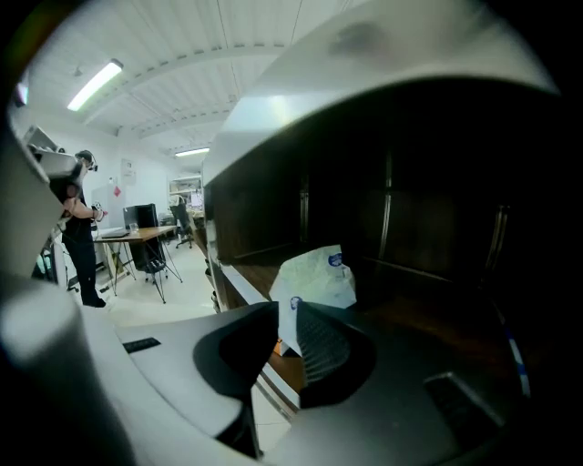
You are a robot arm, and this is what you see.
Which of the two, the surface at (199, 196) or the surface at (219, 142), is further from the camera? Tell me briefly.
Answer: Farther: the surface at (199, 196)
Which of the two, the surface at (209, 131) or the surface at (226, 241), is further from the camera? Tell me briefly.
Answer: Farther: the surface at (209, 131)
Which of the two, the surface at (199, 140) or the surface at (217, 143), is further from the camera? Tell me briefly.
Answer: Farther: the surface at (199, 140)
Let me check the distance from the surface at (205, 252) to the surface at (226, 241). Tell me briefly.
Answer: About 0.123 metres, straight-line.
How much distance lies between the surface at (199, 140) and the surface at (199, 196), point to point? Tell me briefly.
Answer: 1.491 metres or so.
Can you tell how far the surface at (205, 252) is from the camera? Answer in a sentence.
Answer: The camera is 0.458 metres from the surface at (205, 252).
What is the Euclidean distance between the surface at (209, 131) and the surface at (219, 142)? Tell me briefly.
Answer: Roughly 3.701 metres.
